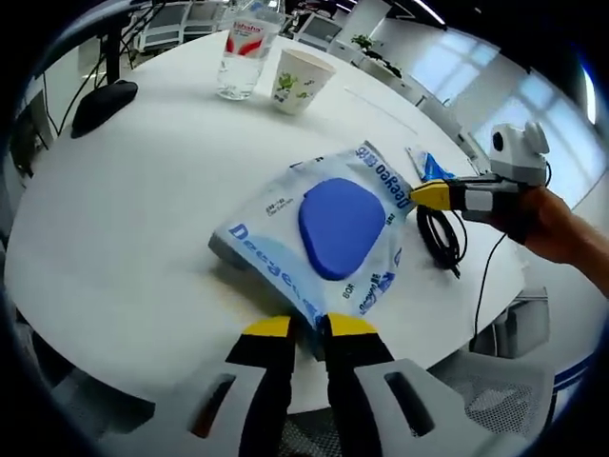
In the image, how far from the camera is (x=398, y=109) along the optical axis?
58.6cm

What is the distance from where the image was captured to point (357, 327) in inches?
3.53

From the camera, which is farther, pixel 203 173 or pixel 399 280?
pixel 399 280

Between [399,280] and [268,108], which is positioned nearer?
[399,280]

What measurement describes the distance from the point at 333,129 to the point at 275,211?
0.186m

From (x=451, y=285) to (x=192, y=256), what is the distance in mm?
302

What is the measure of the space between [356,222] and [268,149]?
0.363ft

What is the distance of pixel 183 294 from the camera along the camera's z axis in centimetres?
9.8

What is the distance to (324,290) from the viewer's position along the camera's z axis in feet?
0.432

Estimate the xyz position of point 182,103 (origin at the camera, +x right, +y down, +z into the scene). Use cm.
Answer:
(-15.1, -14.6, 16.8)

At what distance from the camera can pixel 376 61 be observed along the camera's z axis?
2.253 metres

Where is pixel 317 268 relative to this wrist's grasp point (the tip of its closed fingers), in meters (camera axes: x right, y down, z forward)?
(0.007, -0.022, 0.013)

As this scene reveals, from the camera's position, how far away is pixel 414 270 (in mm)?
197

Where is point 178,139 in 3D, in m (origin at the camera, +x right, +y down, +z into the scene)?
(-0.123, -0.081, 0.145)

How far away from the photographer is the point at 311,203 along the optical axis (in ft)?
0.521

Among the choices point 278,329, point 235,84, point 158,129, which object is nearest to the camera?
point 278,329

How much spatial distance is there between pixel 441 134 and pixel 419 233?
40.51 inches

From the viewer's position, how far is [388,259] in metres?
0.175

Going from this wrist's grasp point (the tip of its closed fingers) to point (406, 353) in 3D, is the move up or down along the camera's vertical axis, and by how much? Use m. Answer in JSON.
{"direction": "down", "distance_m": 0.066}

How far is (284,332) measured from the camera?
3.36 inches

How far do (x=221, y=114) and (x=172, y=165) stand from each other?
0.092m

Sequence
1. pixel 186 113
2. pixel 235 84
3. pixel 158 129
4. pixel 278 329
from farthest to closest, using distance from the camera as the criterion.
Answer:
pixel 235 84
pixel 186 113
pixel 158 129
pixel 278 329

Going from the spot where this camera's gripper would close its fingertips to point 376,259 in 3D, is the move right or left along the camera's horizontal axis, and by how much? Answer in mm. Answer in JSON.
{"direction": "right", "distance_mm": 61}

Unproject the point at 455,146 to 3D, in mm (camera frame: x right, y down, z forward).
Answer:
(989, -551, 1025)

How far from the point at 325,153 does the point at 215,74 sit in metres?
0.231

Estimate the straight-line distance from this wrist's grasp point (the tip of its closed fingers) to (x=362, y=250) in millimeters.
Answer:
65

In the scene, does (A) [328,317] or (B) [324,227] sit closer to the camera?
(A) [328,317]
